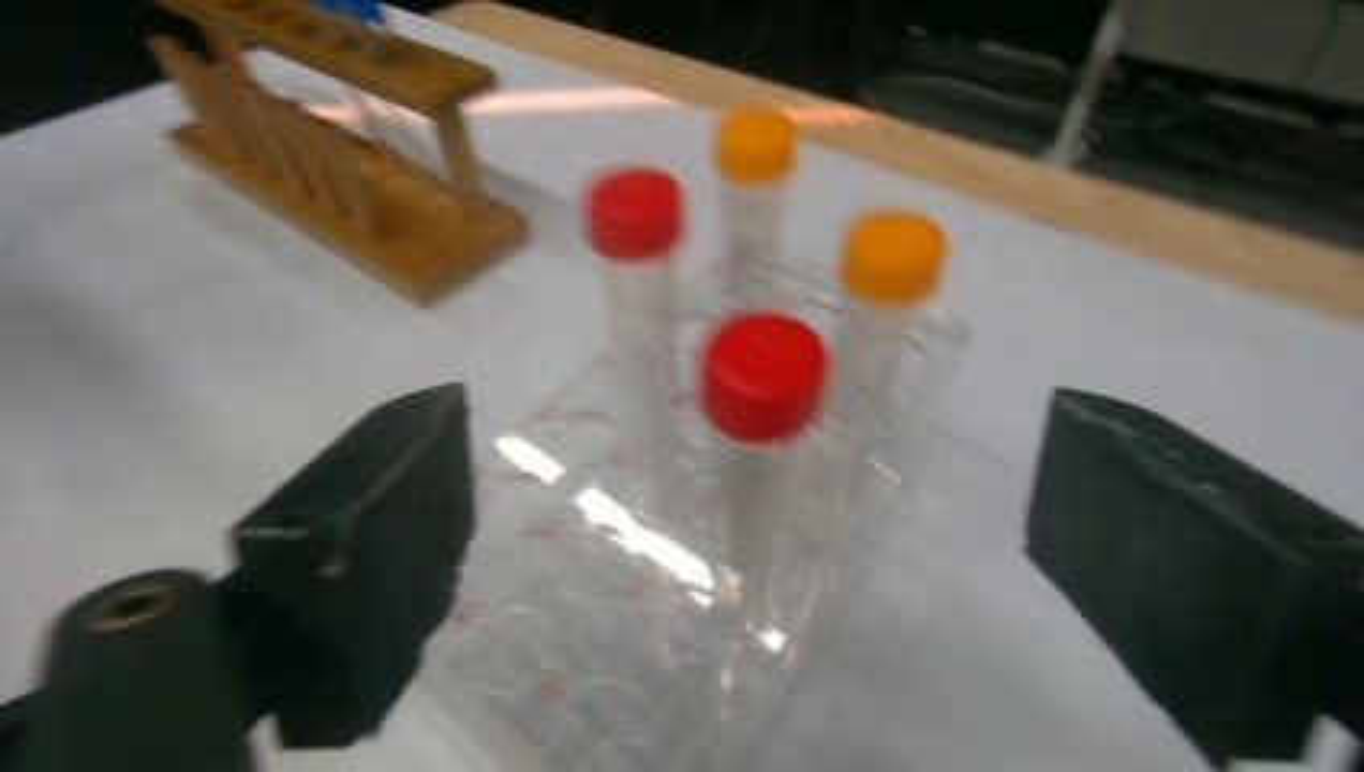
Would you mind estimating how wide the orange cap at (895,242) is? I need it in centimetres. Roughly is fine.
About 2 centimetres
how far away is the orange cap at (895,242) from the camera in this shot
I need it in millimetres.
About 140 millimetres
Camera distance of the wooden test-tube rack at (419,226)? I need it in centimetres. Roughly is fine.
About 33 centimetres
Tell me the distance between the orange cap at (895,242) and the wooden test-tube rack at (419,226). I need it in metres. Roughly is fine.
About 0.26 metres
